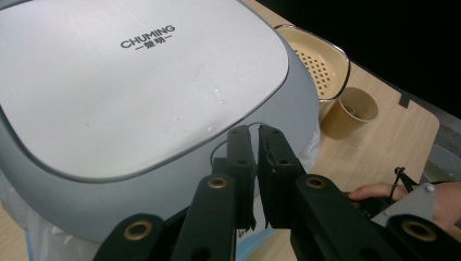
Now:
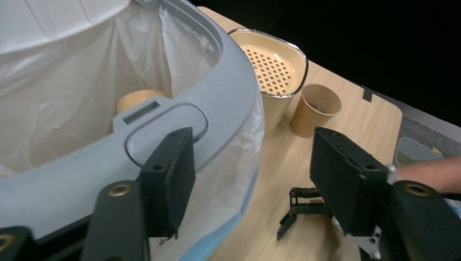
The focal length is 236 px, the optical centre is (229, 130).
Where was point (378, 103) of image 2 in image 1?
[415, 110]
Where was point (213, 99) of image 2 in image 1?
[282, 118]
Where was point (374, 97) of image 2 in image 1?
[411, 103]
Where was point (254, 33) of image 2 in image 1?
[299, 30]
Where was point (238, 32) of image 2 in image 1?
[283, 28]
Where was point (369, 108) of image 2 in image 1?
[404, 114]
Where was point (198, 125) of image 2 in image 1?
hidden
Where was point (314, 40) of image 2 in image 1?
[350, 33]
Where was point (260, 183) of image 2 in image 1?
hidden
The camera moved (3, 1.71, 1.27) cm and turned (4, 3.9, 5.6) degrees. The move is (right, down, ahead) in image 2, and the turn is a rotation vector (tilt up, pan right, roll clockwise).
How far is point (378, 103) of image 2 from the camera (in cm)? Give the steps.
Match in image 1: (415, 110)
Lens distortion: small
Without the rotation = (415, 110) rotated by (-4, -3.9, -5.6) degrees = (387, 111)
Shift in x = 387 - 378 = 9 px, too small to triangulate
Depth: about 54.3 cm
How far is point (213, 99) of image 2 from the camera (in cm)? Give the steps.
Match in image 1: (282, 118)
Lens distortion: small
Without the rotation = (282, 118) rotated by (-4, -3.9, -5.6) degrees = (265, 130)
Shift in x = 265 - 213 = 52 px
Pixels from centre = 265 - 229 = 36 px
Depth = (focal length * move right - pixels from centre * move ahead) / shift = (236 * 3 - 36 * 1.27) / 52 = (708 - 45.72) / 52 = 662.28 / 52 = 12.7 cm
